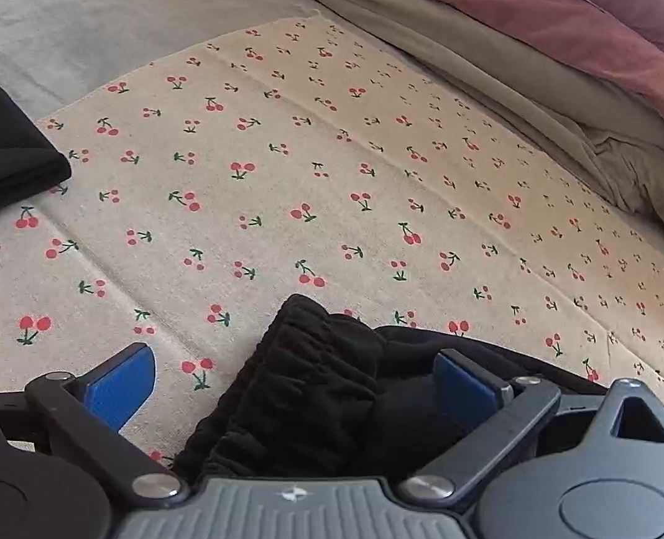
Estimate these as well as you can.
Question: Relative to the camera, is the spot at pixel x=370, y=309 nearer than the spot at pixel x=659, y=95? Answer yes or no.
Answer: Yes.

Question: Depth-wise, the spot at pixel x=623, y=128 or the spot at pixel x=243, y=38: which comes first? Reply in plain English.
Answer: The spot at pixel x=243, y=38, it seems.

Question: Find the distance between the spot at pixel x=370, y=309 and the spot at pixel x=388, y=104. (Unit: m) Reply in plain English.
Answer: 0.198 m or so.

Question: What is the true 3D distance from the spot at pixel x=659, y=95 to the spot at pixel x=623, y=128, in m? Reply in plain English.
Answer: Just about 0.057 m.

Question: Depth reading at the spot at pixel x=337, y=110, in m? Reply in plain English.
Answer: It's 0.319 m away.

